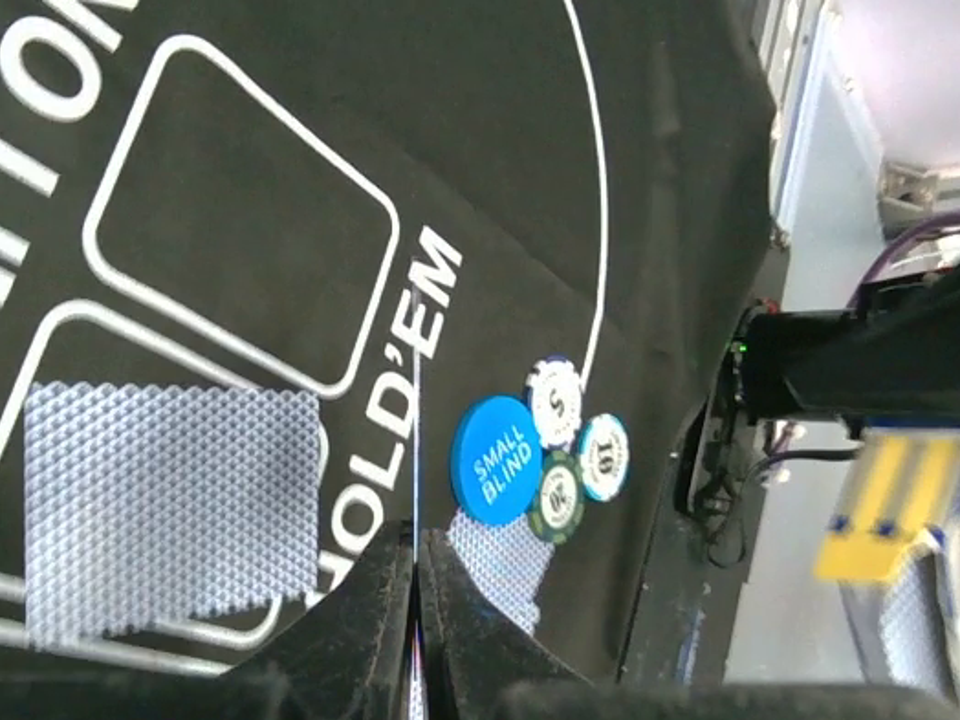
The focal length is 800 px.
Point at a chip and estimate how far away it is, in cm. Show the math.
Pixel: (556, 513)
Edge pixels: (546, 541), (573, 460)
Apparent span = sqrt((573 - 546)**2 + (541 - 460)**2) = 85 px
Real span ~ 3.8 cm
Depth = focal length * real span / apparent span = 800 * 3.8 / 85 = 35.8 cm
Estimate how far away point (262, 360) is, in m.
0.232
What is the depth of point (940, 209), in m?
0.668
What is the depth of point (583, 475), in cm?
35.4
